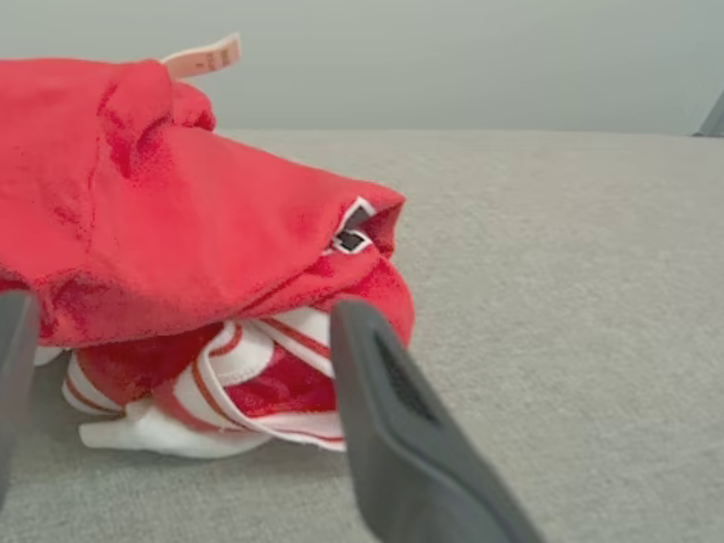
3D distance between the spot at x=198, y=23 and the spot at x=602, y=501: 23.1 in
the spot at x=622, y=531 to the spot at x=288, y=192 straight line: 6.1 in
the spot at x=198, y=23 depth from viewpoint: 27.8 in
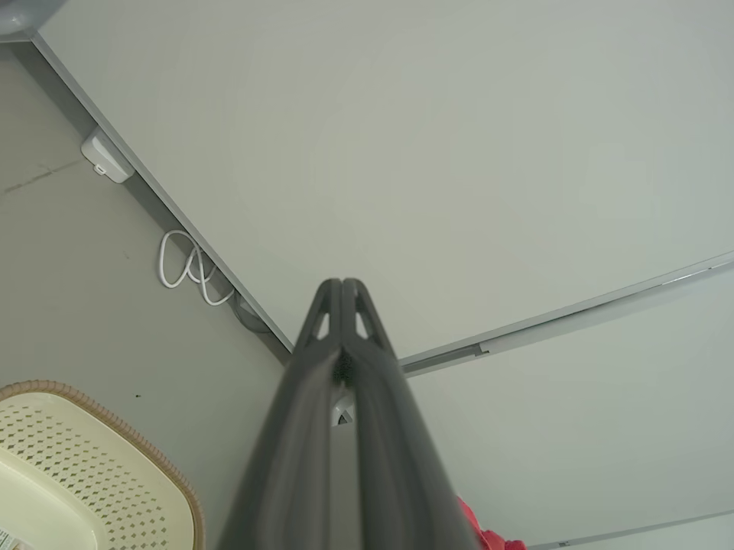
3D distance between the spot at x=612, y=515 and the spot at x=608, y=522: 2.3 in
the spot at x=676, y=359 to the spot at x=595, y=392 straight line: 7.9 in
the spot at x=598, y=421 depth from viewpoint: 41.6 in
